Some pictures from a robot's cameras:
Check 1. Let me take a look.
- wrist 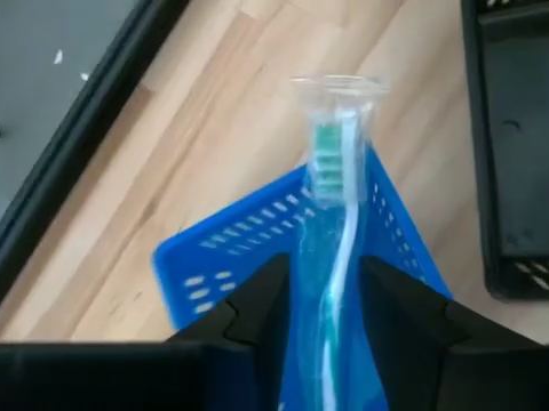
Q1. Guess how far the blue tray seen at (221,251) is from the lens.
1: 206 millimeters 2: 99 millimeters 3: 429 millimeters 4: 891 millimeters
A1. 1

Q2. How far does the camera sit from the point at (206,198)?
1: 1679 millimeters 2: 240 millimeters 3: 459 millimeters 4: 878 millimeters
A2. 2

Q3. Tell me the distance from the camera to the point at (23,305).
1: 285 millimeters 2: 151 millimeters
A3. 1

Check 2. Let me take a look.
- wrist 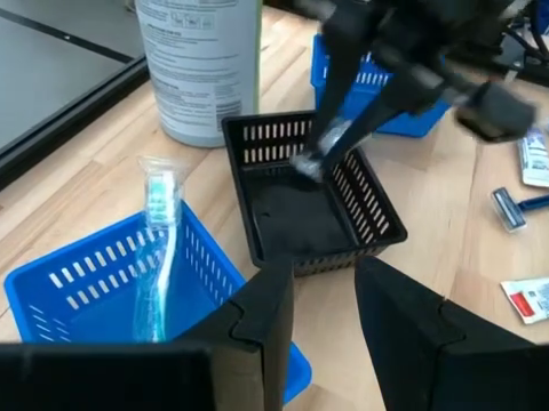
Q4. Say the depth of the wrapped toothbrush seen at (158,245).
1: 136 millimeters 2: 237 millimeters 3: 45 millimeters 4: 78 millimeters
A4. 2

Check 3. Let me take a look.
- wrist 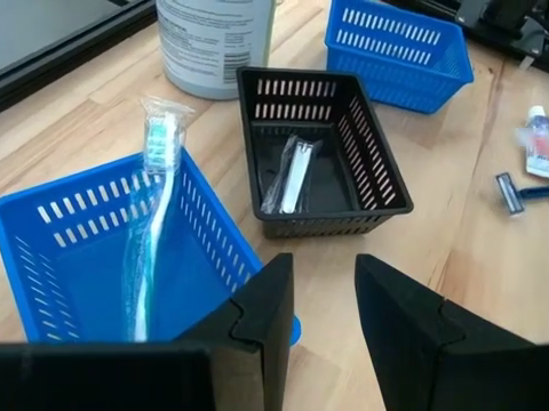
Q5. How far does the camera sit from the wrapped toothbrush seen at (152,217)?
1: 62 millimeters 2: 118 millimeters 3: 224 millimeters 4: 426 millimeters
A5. 3

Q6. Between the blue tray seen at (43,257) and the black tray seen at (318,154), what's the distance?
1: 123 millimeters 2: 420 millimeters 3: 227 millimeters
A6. 3

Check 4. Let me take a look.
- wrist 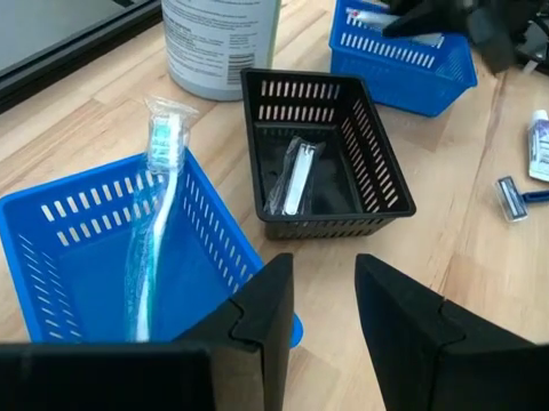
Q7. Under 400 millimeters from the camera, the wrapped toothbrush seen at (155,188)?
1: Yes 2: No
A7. 1

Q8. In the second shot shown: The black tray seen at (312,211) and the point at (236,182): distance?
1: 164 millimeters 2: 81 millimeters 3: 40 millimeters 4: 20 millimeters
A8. 2

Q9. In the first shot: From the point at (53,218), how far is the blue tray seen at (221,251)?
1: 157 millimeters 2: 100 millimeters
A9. 1

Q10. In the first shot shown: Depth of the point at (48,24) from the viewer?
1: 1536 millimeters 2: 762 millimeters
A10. 1

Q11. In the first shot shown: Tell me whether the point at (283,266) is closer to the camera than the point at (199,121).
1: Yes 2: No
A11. 1

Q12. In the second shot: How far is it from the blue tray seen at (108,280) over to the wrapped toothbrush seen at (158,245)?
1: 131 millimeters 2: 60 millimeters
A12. 2

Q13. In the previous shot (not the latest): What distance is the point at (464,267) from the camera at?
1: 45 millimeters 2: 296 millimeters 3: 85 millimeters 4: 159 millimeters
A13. 2

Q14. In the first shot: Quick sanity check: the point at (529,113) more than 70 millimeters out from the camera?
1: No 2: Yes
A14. 2

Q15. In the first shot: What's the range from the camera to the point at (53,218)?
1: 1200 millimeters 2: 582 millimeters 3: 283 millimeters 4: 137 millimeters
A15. 3

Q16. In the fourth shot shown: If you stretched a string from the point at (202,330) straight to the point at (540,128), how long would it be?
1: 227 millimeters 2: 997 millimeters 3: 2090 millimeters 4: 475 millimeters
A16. 4

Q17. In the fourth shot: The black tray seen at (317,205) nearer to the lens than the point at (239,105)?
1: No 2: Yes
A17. 2

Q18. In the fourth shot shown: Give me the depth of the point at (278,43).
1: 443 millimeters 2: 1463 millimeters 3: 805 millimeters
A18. 1

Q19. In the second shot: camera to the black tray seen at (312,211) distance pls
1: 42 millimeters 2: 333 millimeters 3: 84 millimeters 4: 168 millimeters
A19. 2

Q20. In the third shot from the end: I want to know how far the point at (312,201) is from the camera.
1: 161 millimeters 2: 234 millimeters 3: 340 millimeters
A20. 3

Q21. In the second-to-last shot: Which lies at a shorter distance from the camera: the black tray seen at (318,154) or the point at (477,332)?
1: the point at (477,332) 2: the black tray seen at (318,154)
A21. 1

